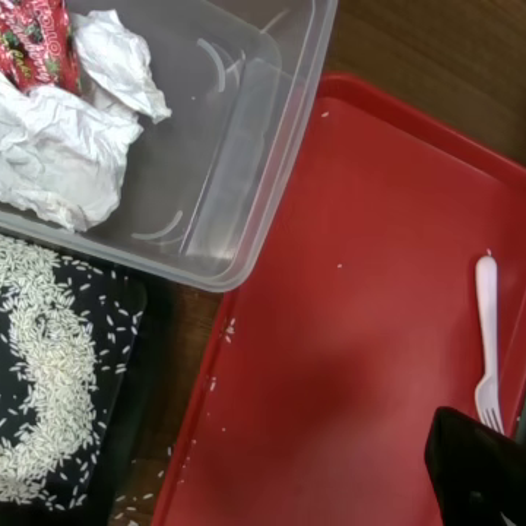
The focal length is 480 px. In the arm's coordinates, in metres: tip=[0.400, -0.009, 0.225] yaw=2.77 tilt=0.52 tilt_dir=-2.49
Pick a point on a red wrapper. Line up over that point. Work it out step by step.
Red wrapper: at (19, 27)
Going straight down, the gripper lands at: (100, 308)
Error right in the image ~ -0.049 m
Error up in the image ~ 0.167 m
Image right, in the arm's axes = (cos(yaw), sin(yaw)) = (cos(2.77), sin(2.77)) = (-0.932, 0.363)
Image up, in the arm's axes = (-sin(yaw), cos(yaw)) = (-0.363, -0.932)
Move = error right * image right + error up * image up = -0.049 * (-0.932, 0.363) + 0.167 * (-0.363, -0.932) = (-0.015, -0.173) m
Target = tip + move = (0.400, -0.009) + (-0.015, -0.173) = (0.385, -0.182) m
Distance to move = sqrt((-0.015)**2 + (-0.173)**2) = 0.174 m
Lined up to begin with (within 0.02 m)? 0.174 >= 0.02, so no
